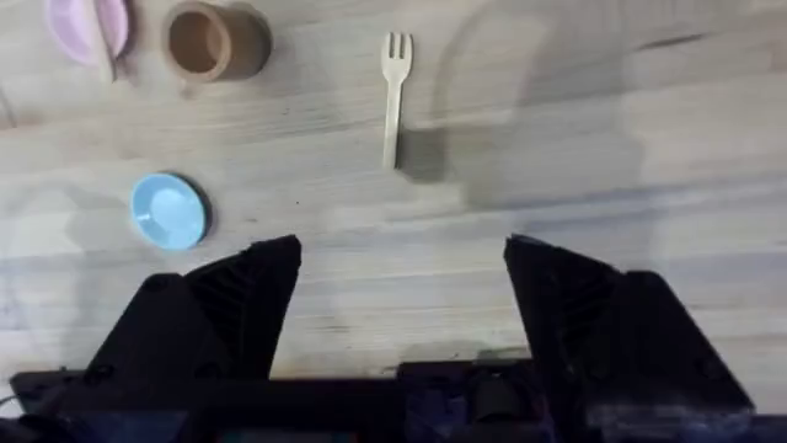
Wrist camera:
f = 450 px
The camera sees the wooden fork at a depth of 377 millimeters.
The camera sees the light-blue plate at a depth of 449 millimeters.
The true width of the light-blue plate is 82 millimeters.
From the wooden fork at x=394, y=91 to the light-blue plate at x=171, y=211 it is 255 millimeters.
